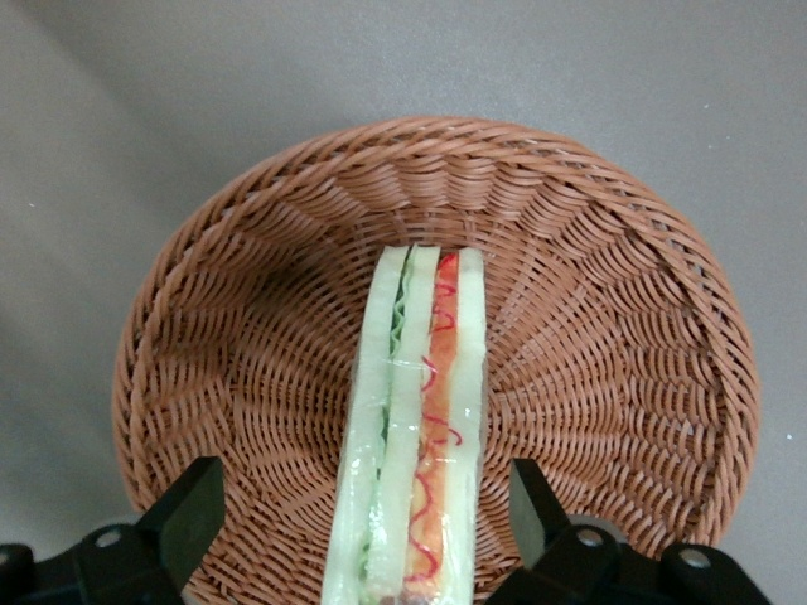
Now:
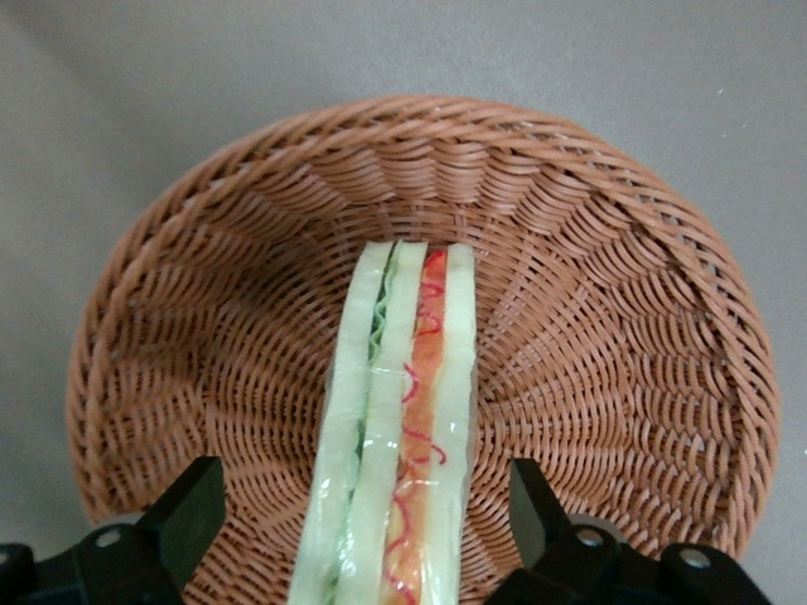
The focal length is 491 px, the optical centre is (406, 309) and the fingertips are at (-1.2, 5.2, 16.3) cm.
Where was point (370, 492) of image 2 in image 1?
[396, 469]
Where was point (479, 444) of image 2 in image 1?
[488, 431]
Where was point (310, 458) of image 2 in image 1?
[331, 445]
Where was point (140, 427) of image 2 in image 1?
[176, 418]
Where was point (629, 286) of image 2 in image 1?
[624, 285]
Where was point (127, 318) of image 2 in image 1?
[169, 317]
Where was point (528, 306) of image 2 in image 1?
[532, 304]
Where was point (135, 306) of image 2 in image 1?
[175, 307]
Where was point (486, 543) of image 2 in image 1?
[493, 524]
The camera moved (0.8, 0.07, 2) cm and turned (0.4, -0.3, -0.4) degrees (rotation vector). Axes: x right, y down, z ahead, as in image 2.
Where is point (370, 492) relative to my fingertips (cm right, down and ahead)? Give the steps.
Same point in image 1: (396, 469)
Lens distortion: small
With the camera's turn undone = (396, 469) rotated by (-0.4, 0.3, 0.4) degrees = (397, 473)
Disparity in x = 397 - 370 = 27 px
Pixels from centre = 397 - 406 = -9 px
Depth = (focal length * move right - pixels from centre * move ahead) / disparity = (491 * 0.8 - (-9) * 2) / 27 = (392.8 - (-18)) / 27 = 410.8 / 27 = 15.2 cm
Right of the camera = (x - centre x) * depth / focal length = (370 - 406) * 15.2 / 491 = -1.1 cm
Down from the camera = (y - centre y) * depth / focal length = (492 - 309) * 15.2 / 491 = 5.7 cm
Offset = (right, down, depth) - fingertips = (-1.1, 5.7, 15.2) - (-1.2, 5.2, 16.3) = (0.1, 0.5, -1.1) cm
Would the fingertips close on that exact spot? yes
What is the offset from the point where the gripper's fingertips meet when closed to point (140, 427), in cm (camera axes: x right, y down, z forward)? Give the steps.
Same point in image 1: (176, 418)
Lens distortion: small
With the camera's turn undone = (176, 418) rotated by (-0.4, 0.3, 0.4) degrees = (178, 420)
Disparity in x = 178 - 140 = 38 px
Pixels from centre = 178 - 406 = -228 px
Depth = (focal length * move right - pixels from centre * move ahead) / disparity = (491 * 0.8 - (-228) * 2) / 38 = (392.8 - (-456)) / 38 = 848.8 / 38 = 22.3 cm
Right of the camera ≈ -12.2 cm
Down from the camera ≈ 5.5 cm
Offset = (right, down, depth) - fingertips = (-12.2, 5.5, 22.3) - (-1.2, 5.2, 16.3) = (-11.0, 0.3, 6.0) cm
Would the fingertips close on that exact spot? no
